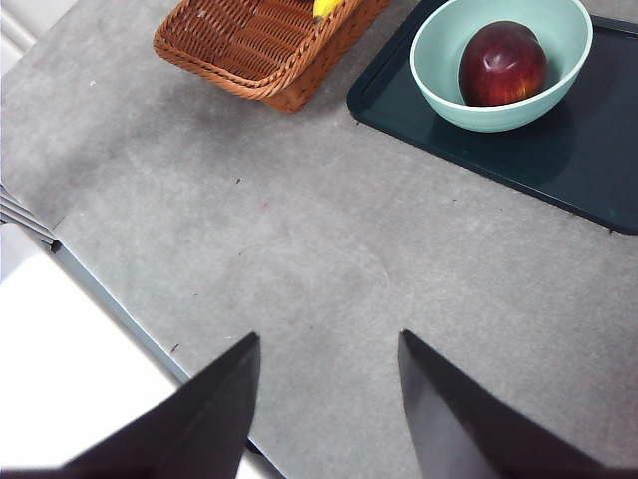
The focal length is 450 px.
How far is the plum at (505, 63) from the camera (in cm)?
30.2
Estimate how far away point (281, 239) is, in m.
0.376
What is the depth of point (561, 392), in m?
0.265
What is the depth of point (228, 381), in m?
0.094
